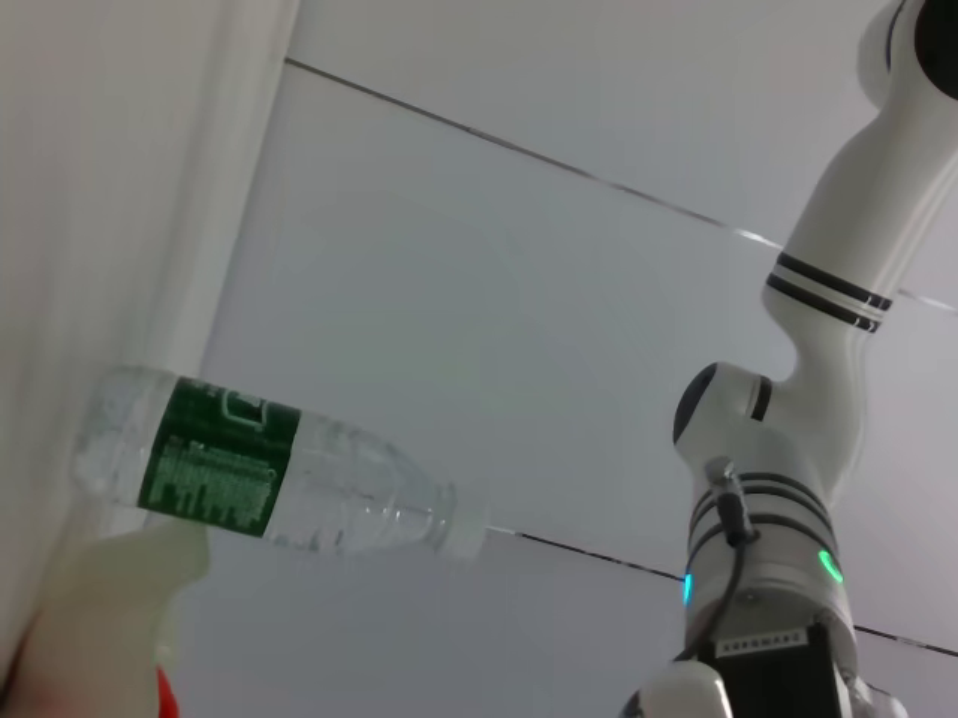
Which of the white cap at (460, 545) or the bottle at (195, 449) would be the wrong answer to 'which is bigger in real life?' the white cap
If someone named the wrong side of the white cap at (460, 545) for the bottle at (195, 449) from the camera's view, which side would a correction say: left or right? left
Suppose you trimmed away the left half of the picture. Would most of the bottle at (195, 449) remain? no
